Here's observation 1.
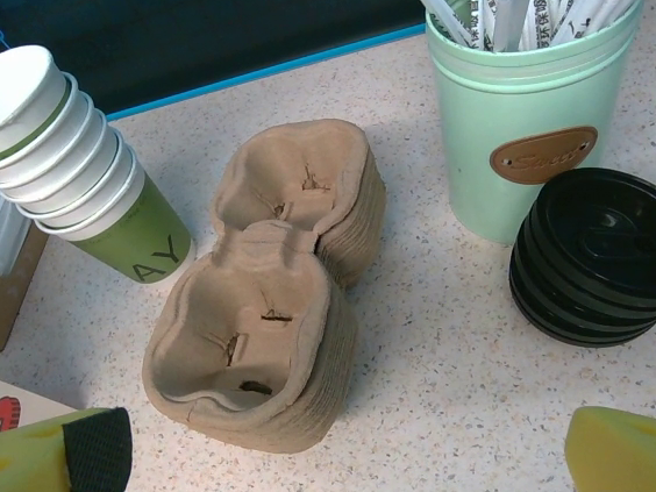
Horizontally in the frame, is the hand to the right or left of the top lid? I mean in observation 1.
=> left
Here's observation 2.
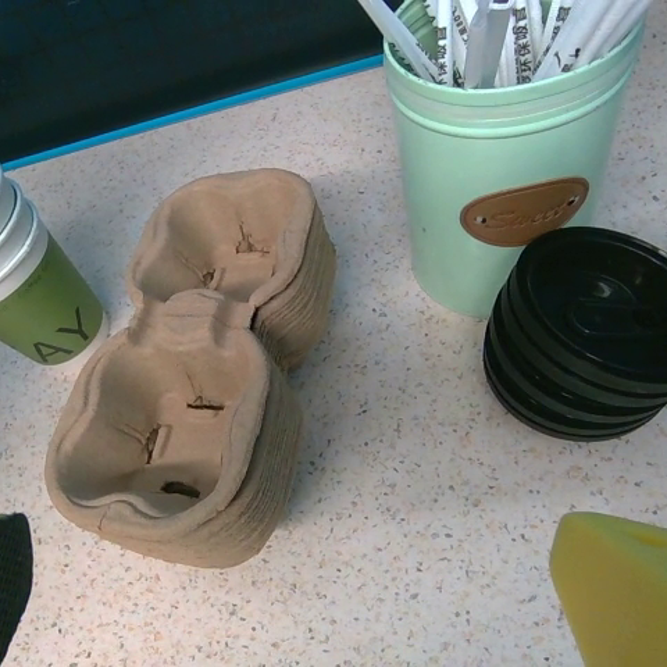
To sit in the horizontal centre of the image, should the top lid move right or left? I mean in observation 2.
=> left
